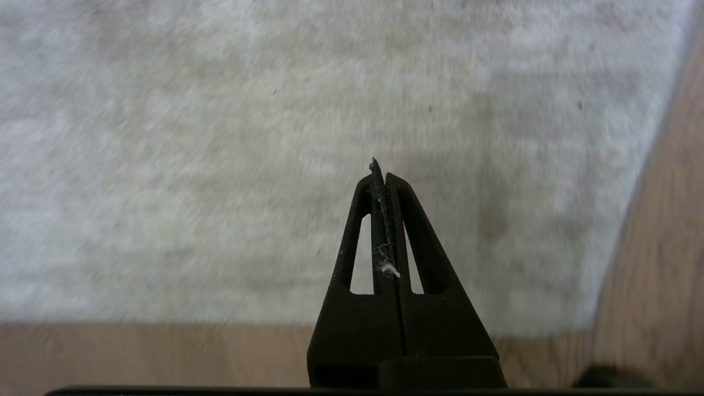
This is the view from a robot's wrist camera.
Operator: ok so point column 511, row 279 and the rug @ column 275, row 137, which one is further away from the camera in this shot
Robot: point column 511, row 279
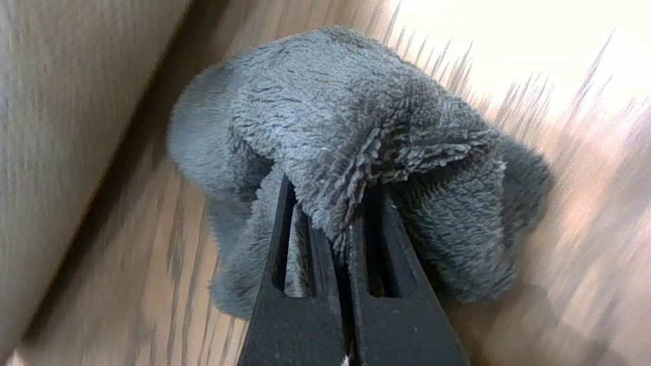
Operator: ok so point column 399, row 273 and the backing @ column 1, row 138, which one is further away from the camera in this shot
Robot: backing @ column 1, row 138
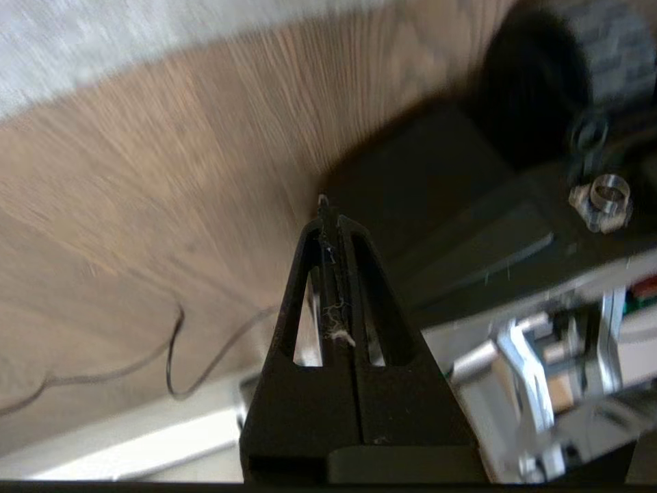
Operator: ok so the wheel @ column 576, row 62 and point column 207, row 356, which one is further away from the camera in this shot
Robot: point column 207, row 356
